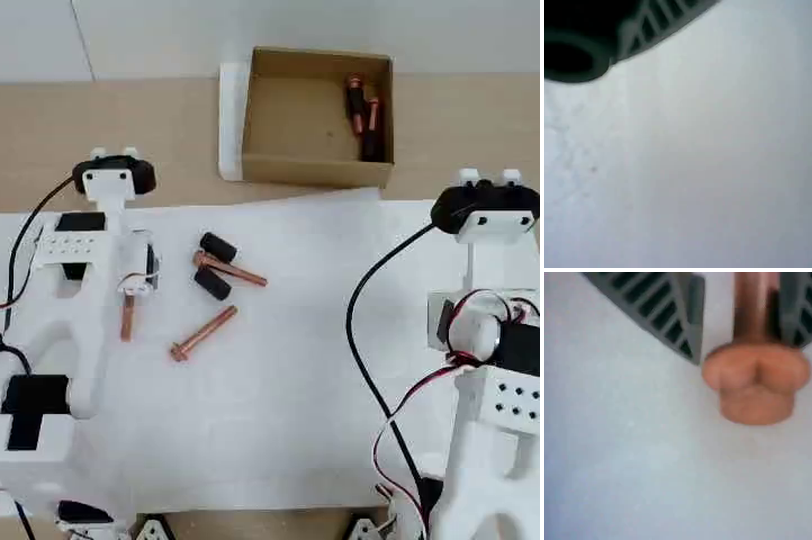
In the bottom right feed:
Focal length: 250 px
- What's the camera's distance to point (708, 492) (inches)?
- approx. 5.7 inches
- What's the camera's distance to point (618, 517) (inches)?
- approx. 6.2 inches
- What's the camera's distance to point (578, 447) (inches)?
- approx. 5.5 inches
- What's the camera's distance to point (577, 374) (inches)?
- approx. 4.8 inches
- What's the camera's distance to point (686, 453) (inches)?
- approx. 5.3 inches
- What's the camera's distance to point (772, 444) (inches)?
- approx. 5.1 inches
